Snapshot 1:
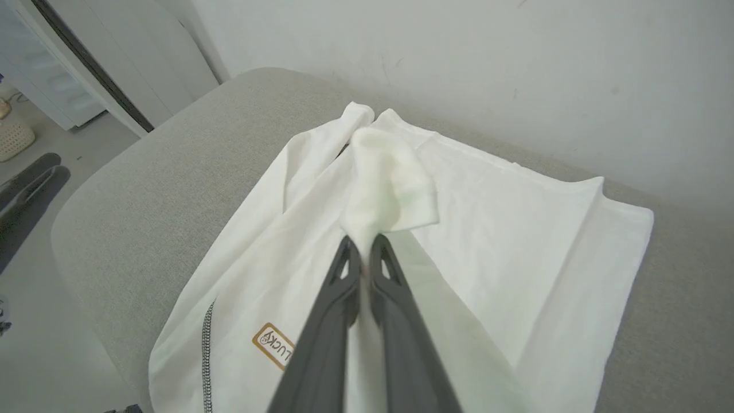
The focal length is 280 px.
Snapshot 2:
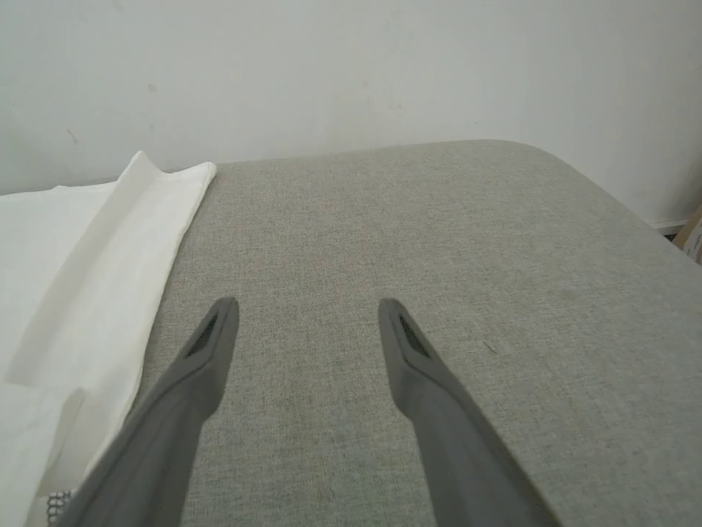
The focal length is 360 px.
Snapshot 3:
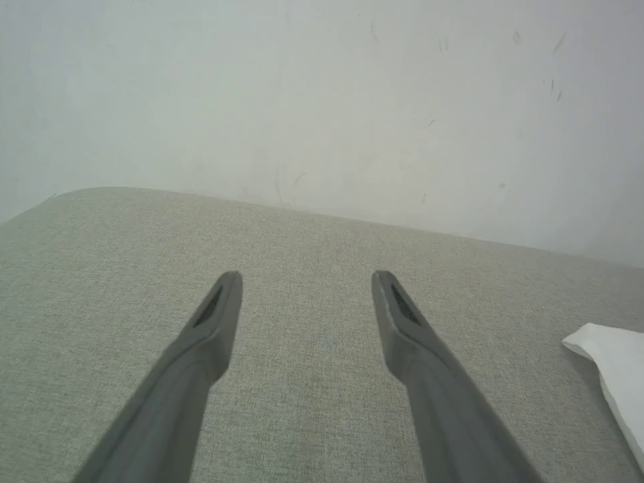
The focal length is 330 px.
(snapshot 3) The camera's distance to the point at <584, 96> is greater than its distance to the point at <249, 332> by 25 centimeters.
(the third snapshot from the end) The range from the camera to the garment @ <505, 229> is 29 centimeters.
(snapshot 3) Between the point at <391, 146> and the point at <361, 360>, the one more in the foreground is the point at <361, 360>.
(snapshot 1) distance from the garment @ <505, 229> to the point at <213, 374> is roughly 31 centimeters
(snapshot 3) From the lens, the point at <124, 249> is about 32 centimeters away.
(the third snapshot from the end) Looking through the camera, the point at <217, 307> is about 27 centimeters away.
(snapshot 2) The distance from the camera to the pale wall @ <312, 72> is 45 centimeters.
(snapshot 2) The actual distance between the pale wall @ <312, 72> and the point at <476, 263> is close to 34 centimeters.
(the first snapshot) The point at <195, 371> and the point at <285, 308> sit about 9 centimeters from each other.
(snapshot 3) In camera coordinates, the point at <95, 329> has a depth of 23 centimeters.
